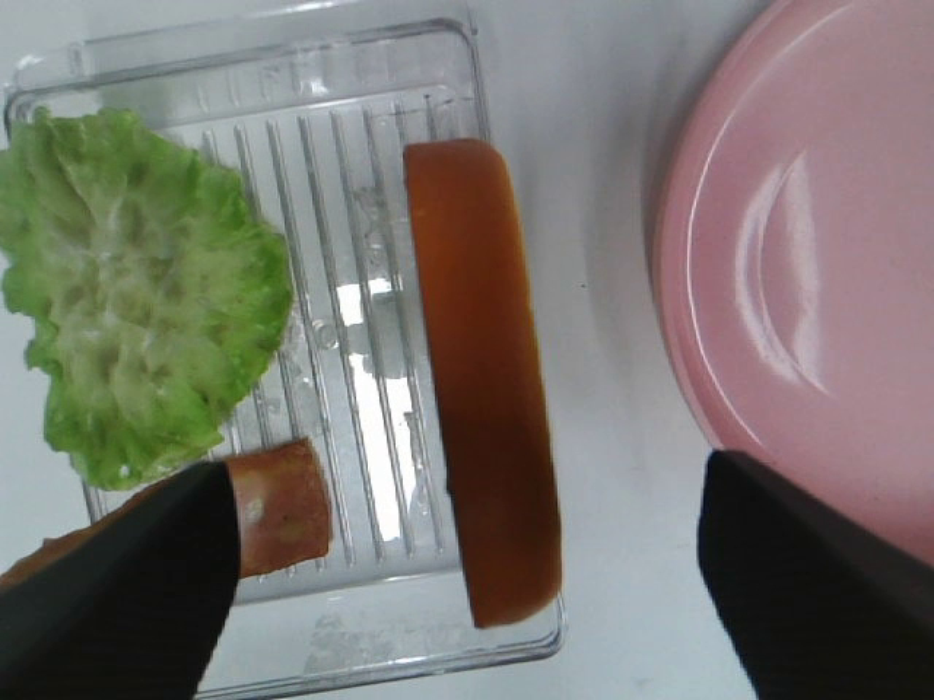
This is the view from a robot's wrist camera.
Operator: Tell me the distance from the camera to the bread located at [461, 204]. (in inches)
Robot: The depth of the bread located at [461, 204] is 4.7 in.
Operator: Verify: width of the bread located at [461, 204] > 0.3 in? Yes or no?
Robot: Yes
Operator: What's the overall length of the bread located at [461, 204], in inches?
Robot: The overall length of the bread located at [461, 204] works out to 3.5 in.
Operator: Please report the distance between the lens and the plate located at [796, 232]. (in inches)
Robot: From the lens, the plate located at [796, 232] is about 9.8 in away.
